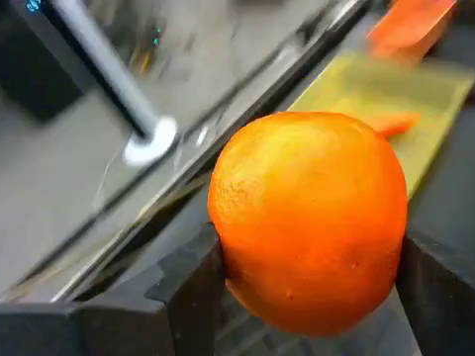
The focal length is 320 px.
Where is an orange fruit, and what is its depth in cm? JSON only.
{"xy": [308, 204], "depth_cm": 8.3}
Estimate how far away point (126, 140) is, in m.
1.908
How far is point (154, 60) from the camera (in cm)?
261.7
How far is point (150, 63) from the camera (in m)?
2.594
